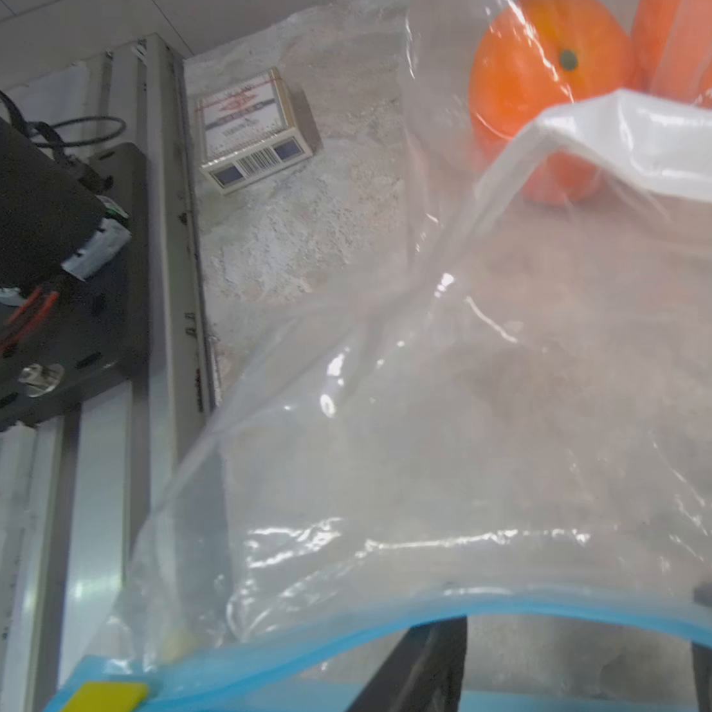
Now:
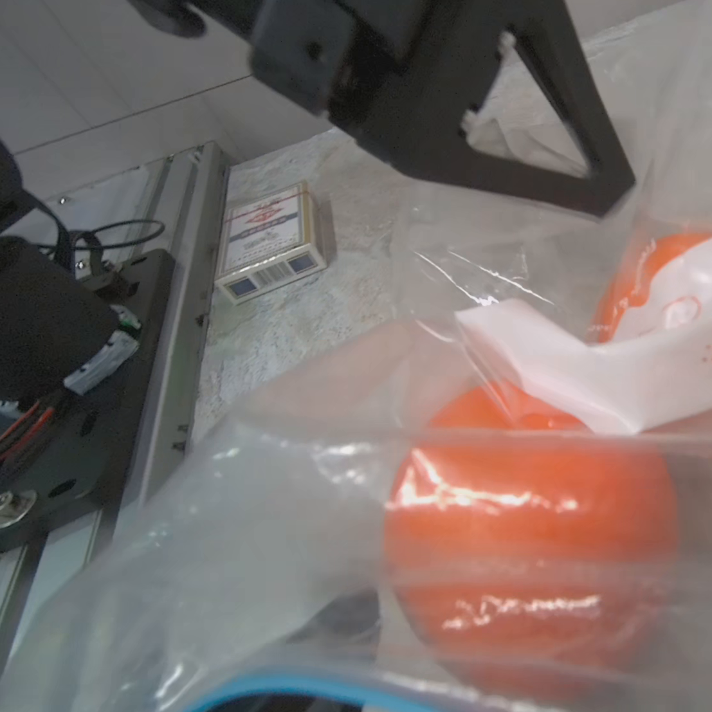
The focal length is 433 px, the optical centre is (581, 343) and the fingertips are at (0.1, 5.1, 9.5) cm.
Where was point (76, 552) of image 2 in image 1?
[114, 421]
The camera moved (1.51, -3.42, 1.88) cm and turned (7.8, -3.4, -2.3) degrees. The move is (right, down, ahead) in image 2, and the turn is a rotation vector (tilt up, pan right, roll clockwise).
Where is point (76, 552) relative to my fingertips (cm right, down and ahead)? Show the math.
In image 1: (114, 421)
Lens distortion: small
With the camera's turn undone = (114, 421) rotated by (-7.8, 3.4, 2.3) degrees = (150, 459)
Disparity in y = 459 - 552 = -93 px
Pixels from centre = 459 - 343 = 116 px
Depth = (focal length * move down - pixels from centre * move ahead) / disparity = (433 * (-3.42) - 116 * 1.88) / (-93) = (-1480.86 - 218.08) / (-93) = -1698.94 / (-93) = 18.3 cm
Right of the camera: about -21.5 cm
Down from the camera: about 8.2 cm
From the fingertips = (right, down, depth) - fingertips = (-21.5, 8.2, 18.3) - (0.1, 5.1, 9.5) = (-21.6, 3.1, 8.8) cm
Between the fingers? no
